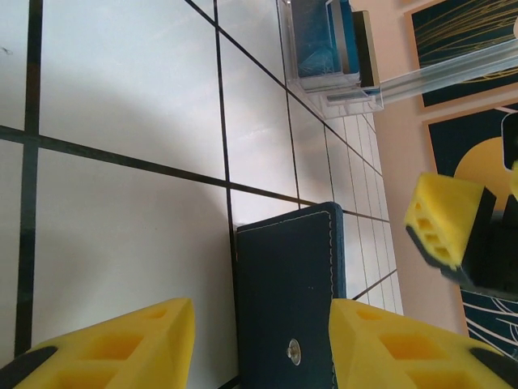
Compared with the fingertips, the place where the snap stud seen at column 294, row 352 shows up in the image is lower.
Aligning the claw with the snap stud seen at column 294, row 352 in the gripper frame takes 1.2 cm right and 3.3 cm down.
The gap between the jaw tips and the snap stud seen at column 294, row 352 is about 3.8 cm.
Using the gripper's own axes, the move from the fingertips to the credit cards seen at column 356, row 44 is 9.3 cm right, 6.7 cm up and 27.2 cm forward.
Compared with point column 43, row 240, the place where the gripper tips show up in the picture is lower.
